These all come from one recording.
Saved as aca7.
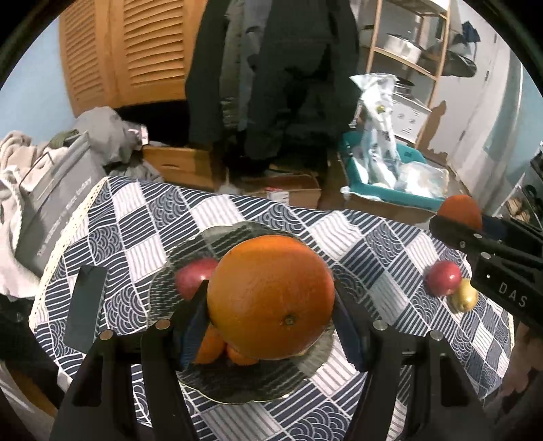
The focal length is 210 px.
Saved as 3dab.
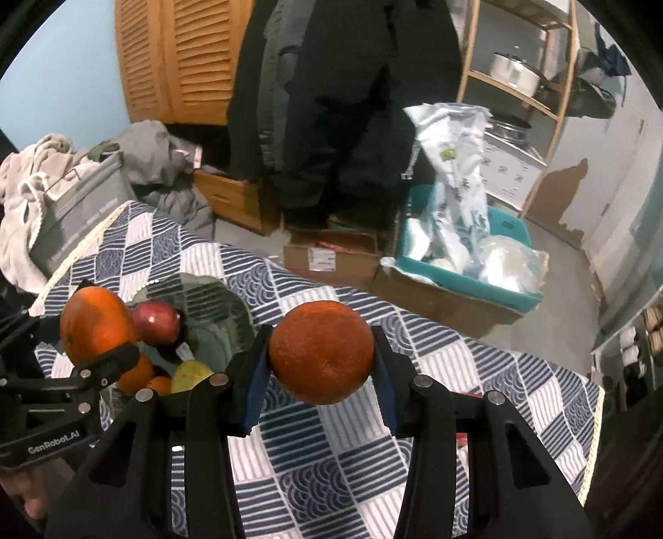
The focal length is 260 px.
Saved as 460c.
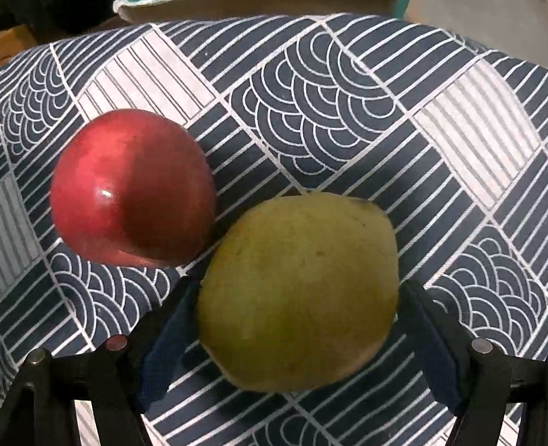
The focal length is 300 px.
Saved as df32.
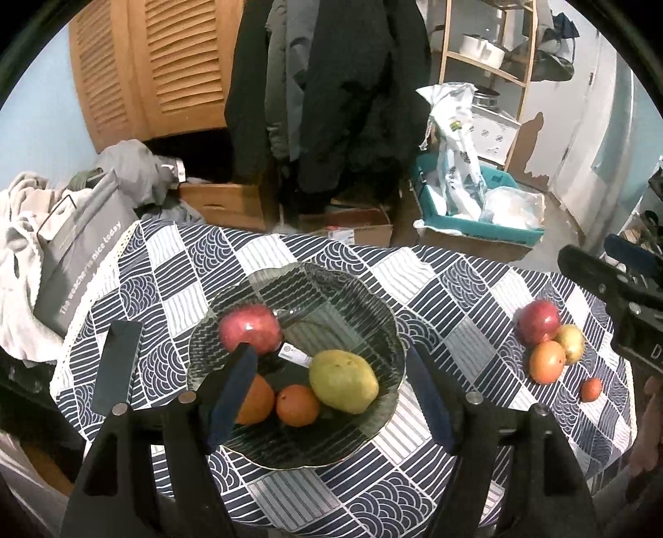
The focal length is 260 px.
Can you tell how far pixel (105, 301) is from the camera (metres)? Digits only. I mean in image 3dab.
0.120
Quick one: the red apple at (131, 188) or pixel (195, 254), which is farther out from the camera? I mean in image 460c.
pixel (195, 254)
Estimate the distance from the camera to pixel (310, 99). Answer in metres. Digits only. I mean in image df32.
0.406
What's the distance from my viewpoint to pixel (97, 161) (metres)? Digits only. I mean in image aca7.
0.369
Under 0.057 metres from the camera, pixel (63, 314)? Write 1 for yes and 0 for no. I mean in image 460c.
0
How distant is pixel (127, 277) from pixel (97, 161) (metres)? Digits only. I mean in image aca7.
0.336
